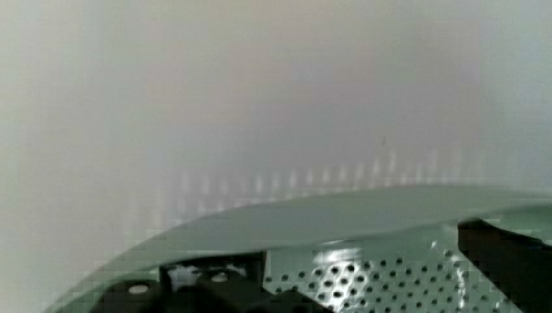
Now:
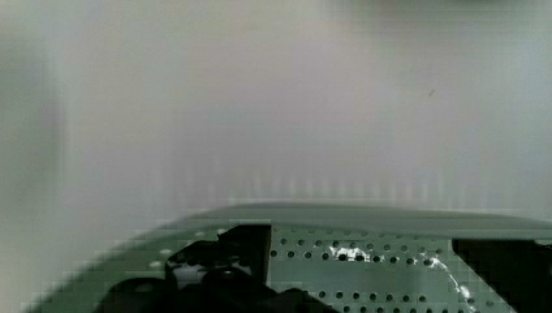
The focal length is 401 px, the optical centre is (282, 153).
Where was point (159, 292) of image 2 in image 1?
on the gripper
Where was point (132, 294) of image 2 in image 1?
on the gripper
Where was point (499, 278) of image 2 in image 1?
on the gripper
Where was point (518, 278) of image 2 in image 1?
on the gripper
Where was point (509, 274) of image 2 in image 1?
on the gripper
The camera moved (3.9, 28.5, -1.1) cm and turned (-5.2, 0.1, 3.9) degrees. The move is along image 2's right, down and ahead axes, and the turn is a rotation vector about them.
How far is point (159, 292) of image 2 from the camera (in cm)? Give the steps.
In image 1: it moves with the camera, so can't triangulate
Estimated depth ≈ 9.4 cm
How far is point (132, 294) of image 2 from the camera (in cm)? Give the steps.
In image 1: it moves with the camera, so can't triangulate
Estimated depth ≈ 9.3 cm
